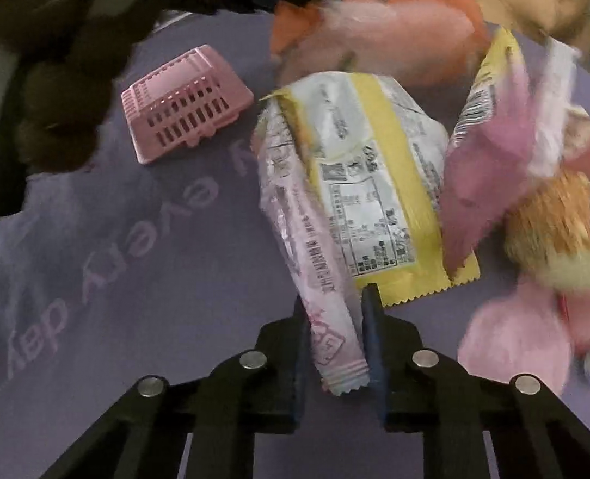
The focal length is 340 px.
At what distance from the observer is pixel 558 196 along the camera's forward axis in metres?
0.097

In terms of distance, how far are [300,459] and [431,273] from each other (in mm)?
86

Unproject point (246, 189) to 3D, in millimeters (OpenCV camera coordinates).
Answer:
(-25, -25, 168)

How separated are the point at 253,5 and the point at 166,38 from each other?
20.3cm

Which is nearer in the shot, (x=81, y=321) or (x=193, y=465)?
(x=193, y=465)

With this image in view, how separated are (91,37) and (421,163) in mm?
135

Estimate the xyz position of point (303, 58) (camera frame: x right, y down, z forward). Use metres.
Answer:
(0.003, -0.099, 0.166)

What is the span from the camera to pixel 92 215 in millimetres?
175

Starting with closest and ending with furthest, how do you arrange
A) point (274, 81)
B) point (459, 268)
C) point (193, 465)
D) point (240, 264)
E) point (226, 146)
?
point (193, 465) < point (459, 268) < point (240, 264) < point (226, 146) < point (274, 81)

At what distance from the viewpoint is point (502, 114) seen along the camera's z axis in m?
0.098

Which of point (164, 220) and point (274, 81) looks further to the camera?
point (274, 81)

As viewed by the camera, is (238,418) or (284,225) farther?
(284,225)

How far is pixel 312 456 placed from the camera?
0.330 ft

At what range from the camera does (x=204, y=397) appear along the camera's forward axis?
0.068 metres

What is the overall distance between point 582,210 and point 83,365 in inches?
8.62

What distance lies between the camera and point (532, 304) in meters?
0.113

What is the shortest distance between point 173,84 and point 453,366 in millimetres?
194

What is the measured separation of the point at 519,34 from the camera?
0.779 ft

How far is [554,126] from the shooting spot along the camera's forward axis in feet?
0.294

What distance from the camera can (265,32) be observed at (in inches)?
10.66

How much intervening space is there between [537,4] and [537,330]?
0.407m

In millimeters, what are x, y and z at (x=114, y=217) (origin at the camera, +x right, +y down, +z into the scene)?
(-103, -11, 171)

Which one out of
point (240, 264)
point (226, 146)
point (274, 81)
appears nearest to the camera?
point (240, 264)
